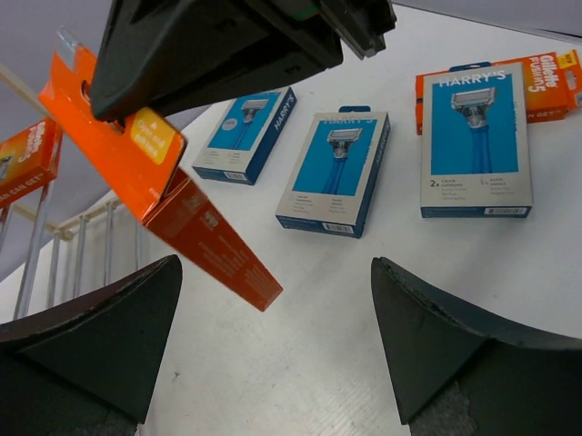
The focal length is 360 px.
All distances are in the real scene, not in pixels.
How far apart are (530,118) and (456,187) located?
0.504 ft

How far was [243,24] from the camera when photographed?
0.088m

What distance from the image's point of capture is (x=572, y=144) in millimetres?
418

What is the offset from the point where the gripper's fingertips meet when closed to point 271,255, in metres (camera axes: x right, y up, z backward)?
(-0.019, -0.028, -0.336)

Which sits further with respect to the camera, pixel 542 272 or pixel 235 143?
pixel 235 143

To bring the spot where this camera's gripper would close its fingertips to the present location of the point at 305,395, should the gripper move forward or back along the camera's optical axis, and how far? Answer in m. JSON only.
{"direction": "forward", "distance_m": 0.229}

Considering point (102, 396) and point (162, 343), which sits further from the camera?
point (162, 343)

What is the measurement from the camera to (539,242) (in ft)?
1.232

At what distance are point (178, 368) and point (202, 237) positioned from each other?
36.9 cm

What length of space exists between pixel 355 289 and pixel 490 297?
141 mm

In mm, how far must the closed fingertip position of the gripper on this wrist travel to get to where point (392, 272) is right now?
49

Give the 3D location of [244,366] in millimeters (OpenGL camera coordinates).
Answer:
(-53, -169, -418)

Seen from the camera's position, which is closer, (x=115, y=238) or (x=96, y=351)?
(x=96, y=351)

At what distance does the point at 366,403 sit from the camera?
1.162 feet

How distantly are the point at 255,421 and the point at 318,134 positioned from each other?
382 millimetres

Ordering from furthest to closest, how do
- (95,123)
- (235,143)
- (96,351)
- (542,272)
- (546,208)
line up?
1. (235,143)
2. (546,208)
3. (542,272)
4. (95,123)
5. (96,351)

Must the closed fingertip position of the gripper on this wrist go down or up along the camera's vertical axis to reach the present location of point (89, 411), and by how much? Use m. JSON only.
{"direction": "down", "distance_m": 0.027}

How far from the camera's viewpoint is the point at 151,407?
0.431 m

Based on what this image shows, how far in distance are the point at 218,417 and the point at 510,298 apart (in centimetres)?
33.7

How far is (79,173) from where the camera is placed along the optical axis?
0.645 meters

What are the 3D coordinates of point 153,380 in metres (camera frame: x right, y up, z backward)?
(-0.046, -0.054, -0.120)

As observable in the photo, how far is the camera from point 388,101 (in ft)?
1.833

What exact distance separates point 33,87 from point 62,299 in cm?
33.3

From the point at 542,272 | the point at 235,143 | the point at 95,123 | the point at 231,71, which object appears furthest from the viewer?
the point at 235,143

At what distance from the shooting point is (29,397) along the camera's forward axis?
0.063 m

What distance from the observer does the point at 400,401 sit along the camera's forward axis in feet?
0.365

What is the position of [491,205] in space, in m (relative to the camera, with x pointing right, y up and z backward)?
(0.217, 0.018, -0.381)
